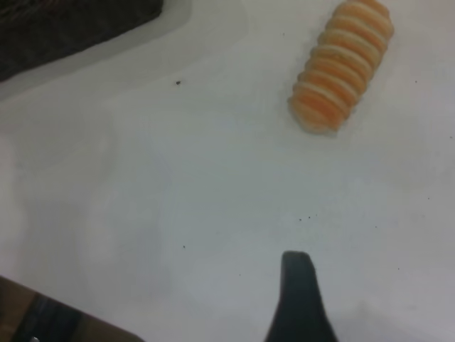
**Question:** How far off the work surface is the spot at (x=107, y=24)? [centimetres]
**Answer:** 3.0

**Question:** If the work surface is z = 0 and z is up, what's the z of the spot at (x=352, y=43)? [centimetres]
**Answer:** 4.2

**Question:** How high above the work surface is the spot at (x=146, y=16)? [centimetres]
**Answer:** 1.7

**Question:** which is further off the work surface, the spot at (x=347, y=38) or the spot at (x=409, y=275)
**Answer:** spot at (x=347, y=38)

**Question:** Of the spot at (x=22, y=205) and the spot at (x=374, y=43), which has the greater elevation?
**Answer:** spot at (x=374, y=43)

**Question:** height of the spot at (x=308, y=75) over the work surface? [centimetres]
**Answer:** 3.7

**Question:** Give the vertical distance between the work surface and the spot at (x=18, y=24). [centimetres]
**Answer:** 7.6

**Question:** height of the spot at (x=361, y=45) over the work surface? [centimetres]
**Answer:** 4.0

